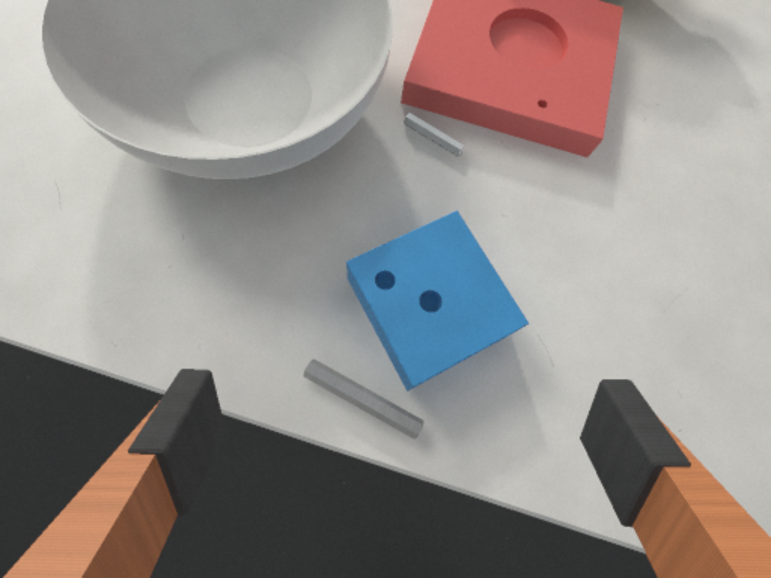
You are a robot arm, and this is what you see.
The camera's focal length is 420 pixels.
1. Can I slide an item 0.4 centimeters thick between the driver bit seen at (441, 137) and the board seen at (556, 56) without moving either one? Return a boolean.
true
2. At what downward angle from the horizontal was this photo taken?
about 72°
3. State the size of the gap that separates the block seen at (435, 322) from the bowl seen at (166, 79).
about 5.3 centimeters
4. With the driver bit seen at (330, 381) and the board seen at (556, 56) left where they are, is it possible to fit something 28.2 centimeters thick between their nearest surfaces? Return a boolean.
false
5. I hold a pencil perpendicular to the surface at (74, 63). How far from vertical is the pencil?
about 68°
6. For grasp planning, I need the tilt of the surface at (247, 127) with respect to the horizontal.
about 0°
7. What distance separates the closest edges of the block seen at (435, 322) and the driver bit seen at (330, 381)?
about 0.9 centimeters
